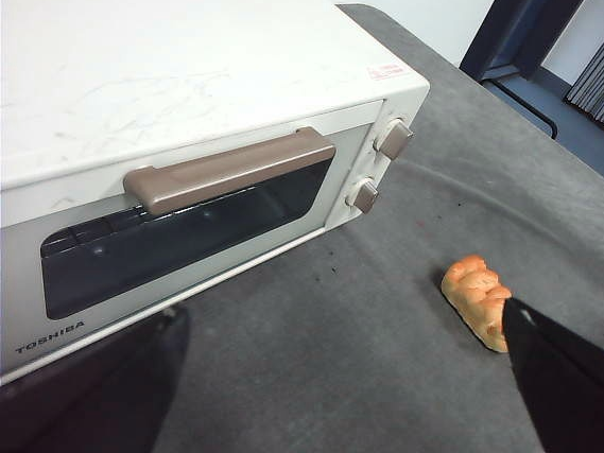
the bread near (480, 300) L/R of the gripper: Right.
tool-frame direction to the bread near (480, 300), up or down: Down.
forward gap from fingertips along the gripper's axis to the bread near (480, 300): 33 centimeters.
